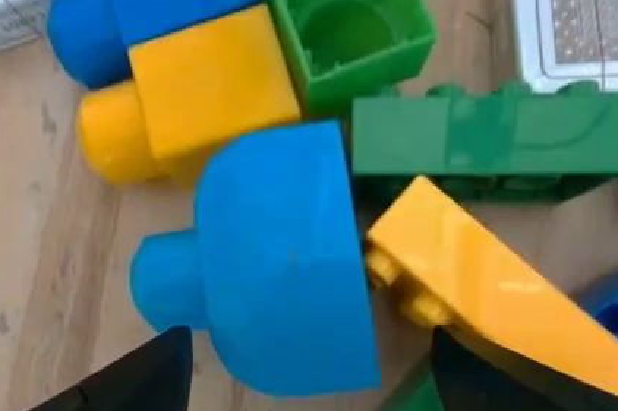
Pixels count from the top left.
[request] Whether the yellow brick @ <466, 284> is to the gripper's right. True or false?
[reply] true
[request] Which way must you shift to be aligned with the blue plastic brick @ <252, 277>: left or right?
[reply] left
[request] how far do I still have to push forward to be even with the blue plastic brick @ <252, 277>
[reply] 0.6 cm
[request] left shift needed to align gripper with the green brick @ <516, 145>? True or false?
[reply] false
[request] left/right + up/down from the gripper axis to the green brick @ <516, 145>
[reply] right by 4.8 cm, then up by 4.3 cm
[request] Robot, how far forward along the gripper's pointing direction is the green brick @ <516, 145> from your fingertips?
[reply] 1.7 cm
